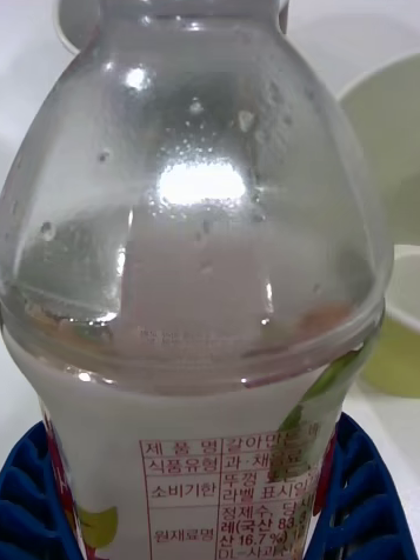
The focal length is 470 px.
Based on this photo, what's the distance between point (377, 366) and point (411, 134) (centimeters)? 18.0 cm
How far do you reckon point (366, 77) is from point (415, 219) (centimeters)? 19.5 cm
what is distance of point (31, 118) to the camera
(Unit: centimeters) 65.7 cm
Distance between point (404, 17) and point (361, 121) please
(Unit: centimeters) 42.9 cm
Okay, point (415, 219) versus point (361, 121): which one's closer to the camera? point (361, 121)
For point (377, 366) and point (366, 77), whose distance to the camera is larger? point (377, 366)
